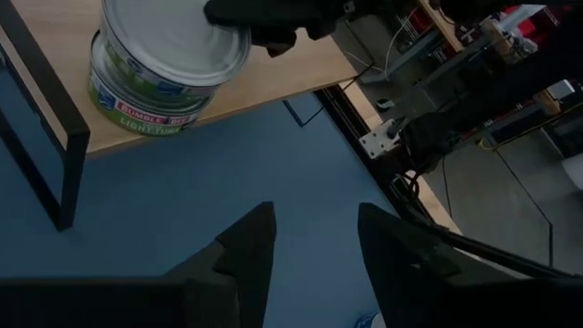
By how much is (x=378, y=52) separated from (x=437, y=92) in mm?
763

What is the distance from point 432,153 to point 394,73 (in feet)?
9.79

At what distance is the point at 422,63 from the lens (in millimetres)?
3618

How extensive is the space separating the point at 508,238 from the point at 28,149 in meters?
3.65

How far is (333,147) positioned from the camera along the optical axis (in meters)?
0.60

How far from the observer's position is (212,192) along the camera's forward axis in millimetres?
402

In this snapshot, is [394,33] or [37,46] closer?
[37,46]

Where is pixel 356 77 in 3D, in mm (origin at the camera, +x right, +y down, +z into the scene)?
(103, -138, 475)

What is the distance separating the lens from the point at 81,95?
209 millimetres

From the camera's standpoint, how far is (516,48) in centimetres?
206.9

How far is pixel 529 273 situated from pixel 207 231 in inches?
21.18

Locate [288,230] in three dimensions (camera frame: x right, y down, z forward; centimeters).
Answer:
(-0.4, 9.9, 44.3)

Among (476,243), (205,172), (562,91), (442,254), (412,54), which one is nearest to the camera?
(442,254)

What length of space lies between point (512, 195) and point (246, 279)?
4.37 meters

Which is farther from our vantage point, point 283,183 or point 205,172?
point 283,183

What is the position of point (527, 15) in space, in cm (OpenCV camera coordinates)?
(154.6, -97.7, 194.6)

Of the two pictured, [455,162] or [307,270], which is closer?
[307,270]

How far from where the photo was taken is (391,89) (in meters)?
3.01

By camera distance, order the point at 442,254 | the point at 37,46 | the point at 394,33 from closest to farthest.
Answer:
the point at 442,254 < the point at 37,46 < the point at 394,33

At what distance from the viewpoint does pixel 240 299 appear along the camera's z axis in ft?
0.21

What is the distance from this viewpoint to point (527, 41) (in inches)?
81.65

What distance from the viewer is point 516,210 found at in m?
3.38

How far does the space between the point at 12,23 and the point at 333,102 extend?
0.54 m
